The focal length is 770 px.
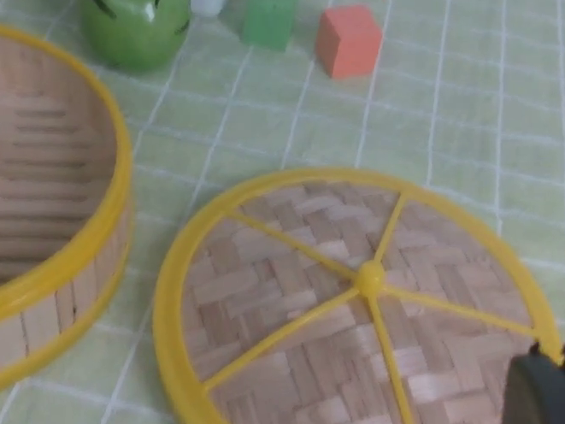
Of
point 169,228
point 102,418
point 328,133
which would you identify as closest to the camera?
point 102,418

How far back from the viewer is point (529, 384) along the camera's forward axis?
111mm

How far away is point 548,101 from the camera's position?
2.013 feet

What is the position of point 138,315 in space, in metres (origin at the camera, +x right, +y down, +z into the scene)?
(-0.081, 0.059, 0.431)

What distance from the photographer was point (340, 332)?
0.409m

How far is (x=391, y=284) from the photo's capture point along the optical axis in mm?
434

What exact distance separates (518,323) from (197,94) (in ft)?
0.901

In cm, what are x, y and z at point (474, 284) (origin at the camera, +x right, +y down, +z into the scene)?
(10.9, 4.1, 44.7)

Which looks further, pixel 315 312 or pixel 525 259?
pixel 525 259

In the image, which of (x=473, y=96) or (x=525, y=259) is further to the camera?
(x=473, y=96)

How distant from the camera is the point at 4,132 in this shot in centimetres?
47.8

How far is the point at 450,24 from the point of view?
0.669 meters

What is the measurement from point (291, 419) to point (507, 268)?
166mm

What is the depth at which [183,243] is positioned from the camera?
446 mm

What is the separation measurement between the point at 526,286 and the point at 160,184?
233 mm

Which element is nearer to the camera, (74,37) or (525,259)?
(525,259)

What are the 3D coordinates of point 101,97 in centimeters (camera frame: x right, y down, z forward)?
(-10.6, -6.7, 44.8)

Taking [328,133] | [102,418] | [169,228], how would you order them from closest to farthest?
[102,418] → [169,228] → [328,133]

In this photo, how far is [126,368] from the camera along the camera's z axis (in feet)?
1.339

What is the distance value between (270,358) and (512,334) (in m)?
0.134

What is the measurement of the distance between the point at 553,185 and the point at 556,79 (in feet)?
0.406

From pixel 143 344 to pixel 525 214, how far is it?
0.888 feet

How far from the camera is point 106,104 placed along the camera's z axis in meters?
0.444
